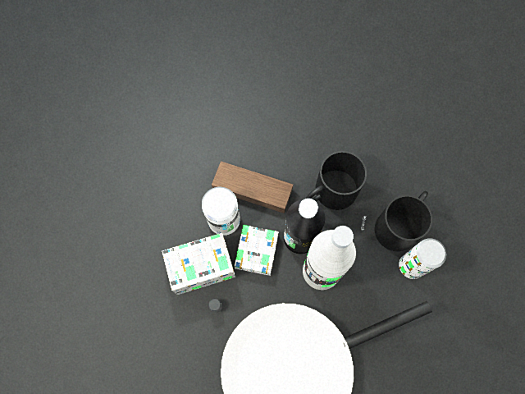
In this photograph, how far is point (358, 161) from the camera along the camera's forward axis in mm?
1007

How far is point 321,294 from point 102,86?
2.190 ft

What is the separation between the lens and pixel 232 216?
95.8 cm

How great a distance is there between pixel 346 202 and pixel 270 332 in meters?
0.296

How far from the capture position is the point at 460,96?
1155mm

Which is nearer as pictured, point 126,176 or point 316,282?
point 316,282

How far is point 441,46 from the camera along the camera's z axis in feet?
3.920

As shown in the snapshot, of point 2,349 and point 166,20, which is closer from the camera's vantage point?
point 2,349

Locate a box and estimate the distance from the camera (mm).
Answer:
(198, 263), 977 mm

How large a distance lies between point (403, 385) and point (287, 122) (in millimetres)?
582

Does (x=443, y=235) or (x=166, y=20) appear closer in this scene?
(x=443, y=235)

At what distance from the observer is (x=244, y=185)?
3.475 feet

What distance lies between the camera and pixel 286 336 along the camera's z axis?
99.5cm

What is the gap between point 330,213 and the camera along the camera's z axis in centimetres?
107.4

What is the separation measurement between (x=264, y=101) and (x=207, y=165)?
0.196 metres

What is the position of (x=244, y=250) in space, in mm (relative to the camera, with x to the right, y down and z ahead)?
(-36, 106, 1022)

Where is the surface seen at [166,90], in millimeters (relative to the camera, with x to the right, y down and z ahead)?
(-215, -239, 1164)

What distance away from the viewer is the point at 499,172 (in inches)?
43.28

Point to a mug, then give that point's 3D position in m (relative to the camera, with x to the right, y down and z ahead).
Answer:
(340, 179), at (0.164, -0.037, 1.093)
